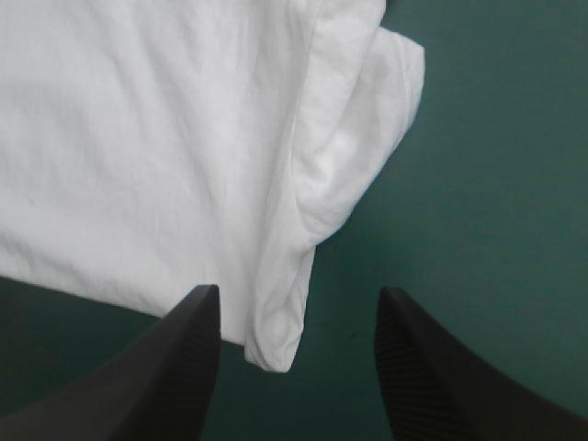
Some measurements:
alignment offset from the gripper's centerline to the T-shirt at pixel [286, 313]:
0.6 centimeters left, 8.0 centimeters down
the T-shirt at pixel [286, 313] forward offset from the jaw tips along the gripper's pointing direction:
11.7 centimeters
